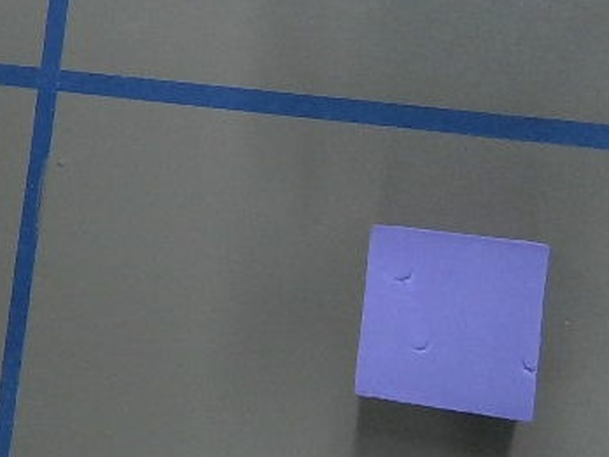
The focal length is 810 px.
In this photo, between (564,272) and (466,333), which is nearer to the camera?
(466,333)

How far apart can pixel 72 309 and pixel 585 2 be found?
260 mm

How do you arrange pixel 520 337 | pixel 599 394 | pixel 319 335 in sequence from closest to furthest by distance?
1. pixel 520 337
2. pixel 599 394
3. pixel 319 335

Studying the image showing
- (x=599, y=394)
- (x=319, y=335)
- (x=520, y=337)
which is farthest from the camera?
(x=319, y=335)

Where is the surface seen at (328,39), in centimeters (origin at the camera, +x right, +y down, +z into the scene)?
(1.0, -8.2, 34.8)

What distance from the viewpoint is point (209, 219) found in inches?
14.17

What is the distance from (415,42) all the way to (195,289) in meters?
0.144

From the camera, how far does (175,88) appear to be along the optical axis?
1.192 ft

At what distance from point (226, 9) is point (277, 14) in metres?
0.024

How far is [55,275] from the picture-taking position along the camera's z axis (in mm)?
376

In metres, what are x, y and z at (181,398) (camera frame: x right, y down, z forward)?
(-0.055, 0.076, 0.363)

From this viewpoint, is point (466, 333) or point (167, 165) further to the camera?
point (167, 165)

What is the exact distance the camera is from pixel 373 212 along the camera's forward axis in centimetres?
34.4

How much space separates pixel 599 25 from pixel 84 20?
0.227 meters

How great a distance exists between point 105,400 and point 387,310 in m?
0.156

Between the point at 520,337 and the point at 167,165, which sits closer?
the point at 520,337

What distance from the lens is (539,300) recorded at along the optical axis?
272 millimetres

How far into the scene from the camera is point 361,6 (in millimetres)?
345

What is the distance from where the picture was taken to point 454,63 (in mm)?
336

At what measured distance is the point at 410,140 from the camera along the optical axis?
34.0 centimetres

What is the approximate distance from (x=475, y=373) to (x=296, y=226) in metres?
0.110

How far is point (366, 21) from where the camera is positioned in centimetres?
34.4

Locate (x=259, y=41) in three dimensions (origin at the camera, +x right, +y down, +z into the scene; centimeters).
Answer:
(-2.0, -8.3, 35.5)
